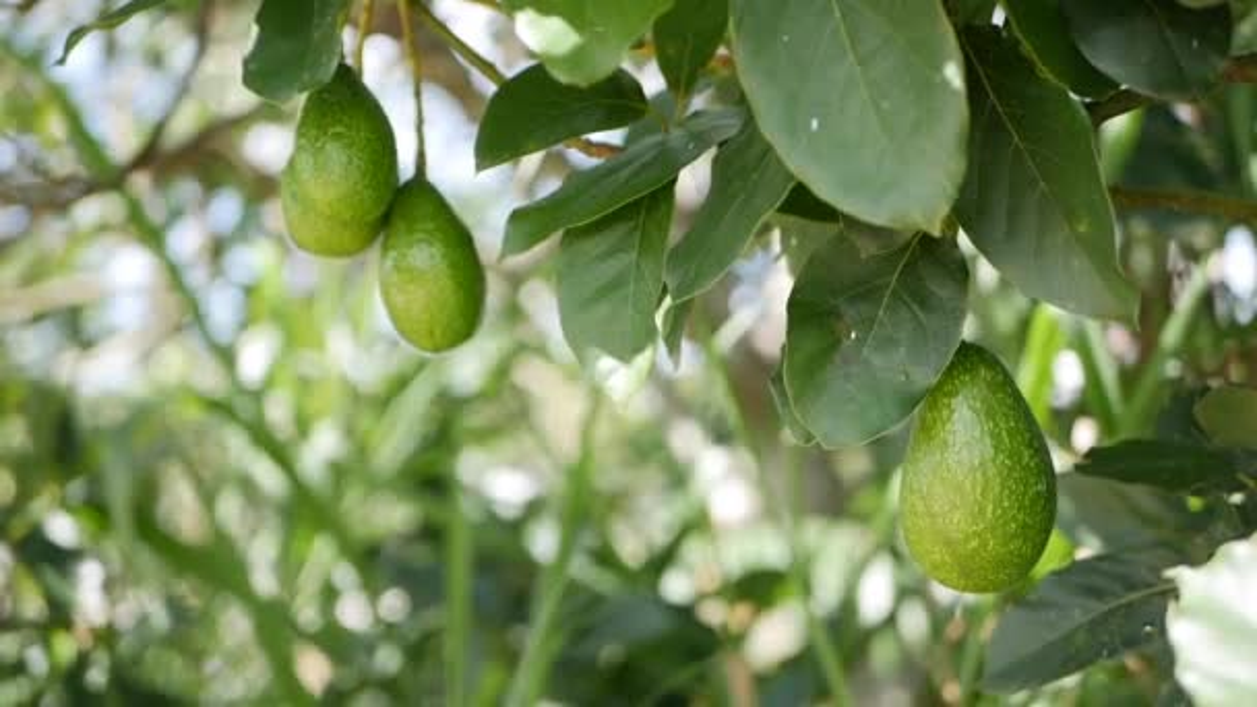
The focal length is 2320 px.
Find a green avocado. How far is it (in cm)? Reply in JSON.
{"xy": [976, 480], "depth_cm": 97.4}
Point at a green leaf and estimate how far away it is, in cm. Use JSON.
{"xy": [1038, 187], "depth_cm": 95.2}
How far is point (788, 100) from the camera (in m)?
0.88
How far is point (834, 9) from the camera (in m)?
0.90
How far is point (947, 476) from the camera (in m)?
0.98
